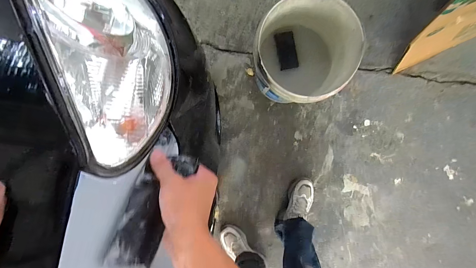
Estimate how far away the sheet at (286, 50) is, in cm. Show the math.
Endpoints: (282, 31), (290, 69)
Real size ≈ 13.8 cm
Size in pixels = √((290 - 282)² + (69 - 31)²) = 39 px
Focal length ≈ 230 px
Depth = focal length × real size / size in pixels = 230 × 13.8 / 39 = 81.4 cm
